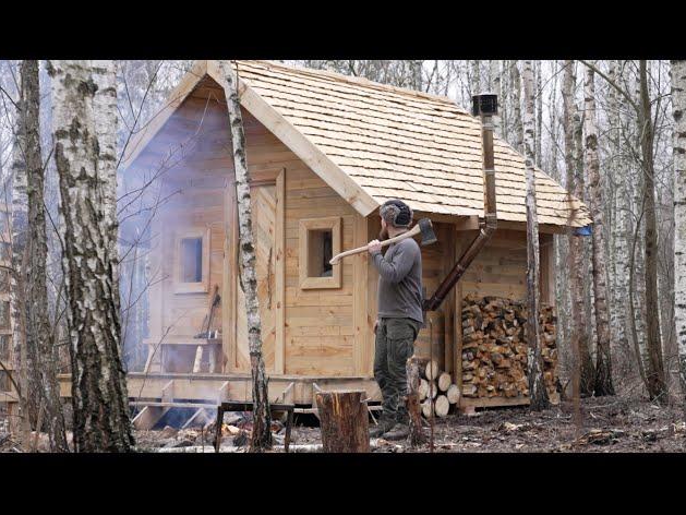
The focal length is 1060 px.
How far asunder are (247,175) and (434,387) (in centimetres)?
444

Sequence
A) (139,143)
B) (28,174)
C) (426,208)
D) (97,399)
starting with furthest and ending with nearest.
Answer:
1. (139,143)
2. (426,208)
3. (28,174)
4. (97,399)

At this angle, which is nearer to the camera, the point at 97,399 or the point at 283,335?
the point at 97,399

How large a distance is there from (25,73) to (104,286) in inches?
128

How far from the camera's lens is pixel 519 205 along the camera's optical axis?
1389 centimetres

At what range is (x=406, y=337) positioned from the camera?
9844 millimetres

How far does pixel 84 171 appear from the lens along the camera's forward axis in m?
6.90

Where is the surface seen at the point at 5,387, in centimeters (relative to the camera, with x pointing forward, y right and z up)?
(1426, -451, -175)

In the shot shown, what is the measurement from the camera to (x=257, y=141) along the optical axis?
13679 millimetres

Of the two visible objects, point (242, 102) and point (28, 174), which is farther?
point (242, 102)

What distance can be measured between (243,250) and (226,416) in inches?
126

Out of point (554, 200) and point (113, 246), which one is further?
point (554, 200)

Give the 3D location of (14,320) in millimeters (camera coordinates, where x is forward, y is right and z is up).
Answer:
(11721, -3613, -690)

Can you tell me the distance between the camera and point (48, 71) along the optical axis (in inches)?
274

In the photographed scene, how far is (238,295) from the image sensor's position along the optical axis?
13798 mm

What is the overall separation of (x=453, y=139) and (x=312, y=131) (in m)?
3.22

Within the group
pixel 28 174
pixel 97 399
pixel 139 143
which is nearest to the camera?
pixel 97 399

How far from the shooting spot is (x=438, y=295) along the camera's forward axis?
12.7 meters

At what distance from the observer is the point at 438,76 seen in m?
30.8

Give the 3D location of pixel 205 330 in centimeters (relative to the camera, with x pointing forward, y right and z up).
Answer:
(1413, -182, -96)

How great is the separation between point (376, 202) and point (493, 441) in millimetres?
2828

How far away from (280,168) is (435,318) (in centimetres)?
270

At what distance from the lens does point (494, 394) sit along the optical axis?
13.6 metres
